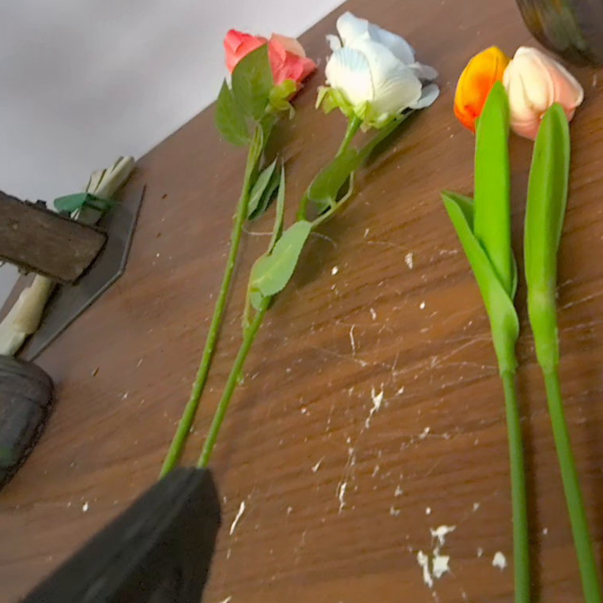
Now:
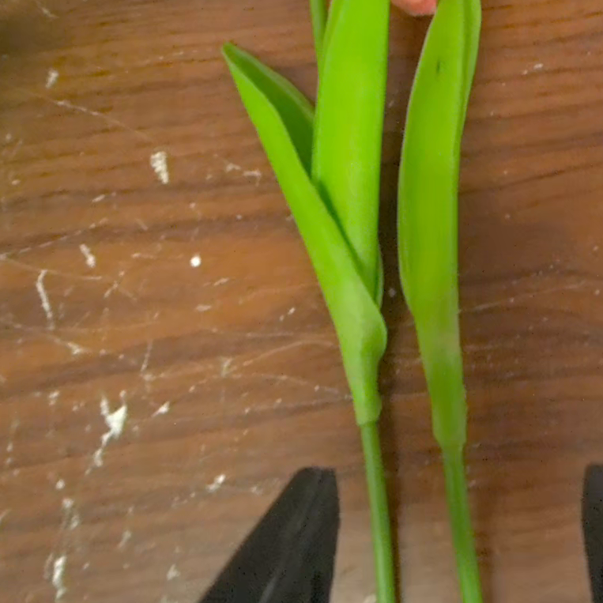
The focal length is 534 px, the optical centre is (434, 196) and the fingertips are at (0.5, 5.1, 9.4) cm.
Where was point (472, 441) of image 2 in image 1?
[582, 390]
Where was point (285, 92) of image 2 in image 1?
[466, 199]
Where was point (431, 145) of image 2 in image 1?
[534, 196]
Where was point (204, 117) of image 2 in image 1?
[431, 230]
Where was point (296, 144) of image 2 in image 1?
[467, 219]
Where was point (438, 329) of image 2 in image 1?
[540, 298]
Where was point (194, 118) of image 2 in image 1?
[426, 232]
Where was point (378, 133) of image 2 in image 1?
[506, 199]
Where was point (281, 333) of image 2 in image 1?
[464, 337]
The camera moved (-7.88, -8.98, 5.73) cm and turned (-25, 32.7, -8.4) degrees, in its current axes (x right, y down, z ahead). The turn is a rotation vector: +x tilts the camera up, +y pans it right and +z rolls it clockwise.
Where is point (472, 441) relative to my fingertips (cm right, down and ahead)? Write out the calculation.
Match in image 1: (582, 390)
Lens distortion: small
Without the rotation = (582, 390) rotated by (25, -32.7, 8.4) degrees = (253, 141)
Parallax in y = 141 - 441 = -300 px
Pixels from centre = 141 - 196 = -55 px
Depth = (focal length * move down - pixels from centre * move ahead) / parallax = (534 * (-8.98) - (-55) * 5.73) / (-300) = (-4795.32 - (-315.15)) / (-300) = -4480.17 / (-300) = 14.9 cm
Right of the camera: about 1.1 cm
Down from the camera: about 6.4 cm
Offset = (right, down, depth) - fingertips = (1.1, 6.4, 14.9) - (0.5, 5.1, 9.4) = (0.6, 1.3, 5.5) cm
If I closed now, would that point be between the fingertips? no
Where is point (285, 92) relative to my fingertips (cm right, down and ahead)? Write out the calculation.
Match in image 1: (466, 199)
Lens distortion: small
Without the rotation = (466, 199) rotated by (25, -32.7, 8.4) degrees = (135, -97)
Parallax in y = -97 - 92 = -189 px
Pixels from centre = -97 - 196 = -293 px
Depth = (focal length * move down - pixels from centre * move ahead) / parallax = (534 * (-8.98) - (-293) * 5.73) / (-189) = (-4795.32 - (-1678.89)) / (-189) = -3116.43 / (-189) = 16.5 cm
Right of the camera: about -4.6 cm
Down from the camera: about -3.0 cm
Offset = (right, down, depth) - fingertips = (-4.6, -3.0, 16.5) - (0.5, 5.1, 9.4) = (-5.1, -8.1, 7.1) cm
If I closed now, would that point be between the fingertips? no
